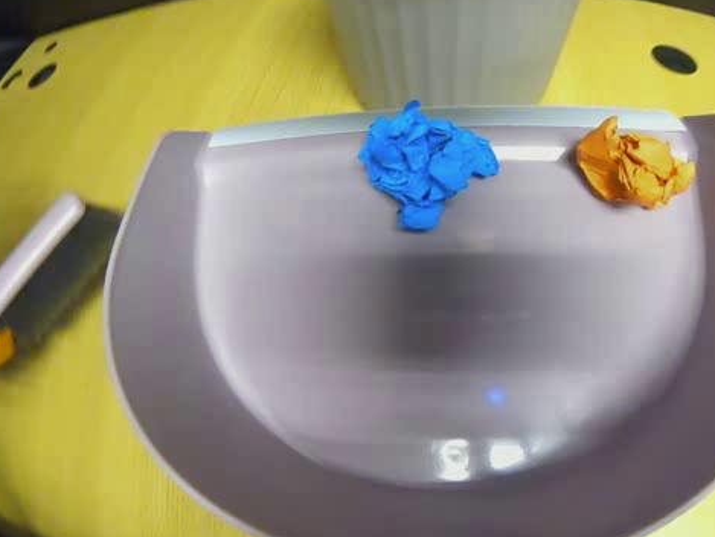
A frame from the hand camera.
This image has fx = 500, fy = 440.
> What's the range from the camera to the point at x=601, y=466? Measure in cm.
Around 11.3 centimetres.
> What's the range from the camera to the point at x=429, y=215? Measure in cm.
Around 15.9 centimetres.
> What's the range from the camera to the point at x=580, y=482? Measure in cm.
Around 11.1 centimetres.
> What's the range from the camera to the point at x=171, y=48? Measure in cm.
Around 38.0 centimetres.
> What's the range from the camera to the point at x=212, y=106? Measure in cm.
Around 32.7 centimetres.
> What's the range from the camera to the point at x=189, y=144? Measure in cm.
Around 18.1 centimetres.
